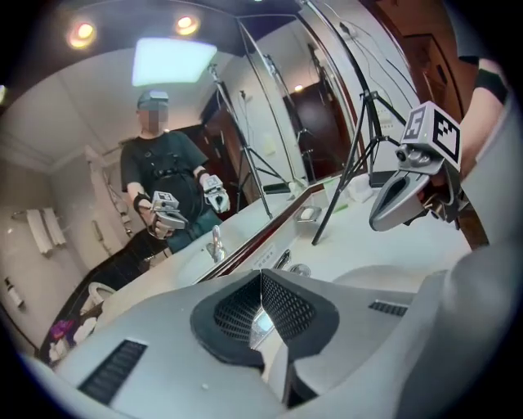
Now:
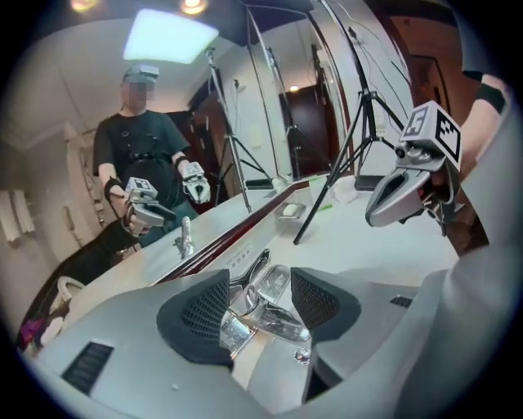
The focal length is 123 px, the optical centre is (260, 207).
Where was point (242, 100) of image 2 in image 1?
[250, 110]
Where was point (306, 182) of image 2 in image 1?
[321, 185]
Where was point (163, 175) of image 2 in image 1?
[186, 188]
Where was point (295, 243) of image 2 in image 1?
[313, 244]
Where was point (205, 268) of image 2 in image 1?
[236, 269]
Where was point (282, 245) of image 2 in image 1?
[301, 246]
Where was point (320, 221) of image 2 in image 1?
[336, 222]
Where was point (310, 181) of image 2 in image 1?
[324, 183]
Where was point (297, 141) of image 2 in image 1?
[309, 144]
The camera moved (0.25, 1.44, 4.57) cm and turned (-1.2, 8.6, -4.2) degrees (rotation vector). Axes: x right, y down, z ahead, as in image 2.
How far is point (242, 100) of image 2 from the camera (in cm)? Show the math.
Same point in image 1: (250, 110)
Lens distortion: too large to triangulate
Depth by eye ≈ 76.0 cm
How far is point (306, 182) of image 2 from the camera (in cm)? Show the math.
Same point in image 1: (321, 185)
Lens distortion: small
With the camera's turn undone = (321, 185) rotated by (1.2, -8.6, 4.2) degrees = (301, 187)
Shift in x = 301 - 306 = -5 px, too small to triangulate
Depth by eye ≈ 51.1 cm
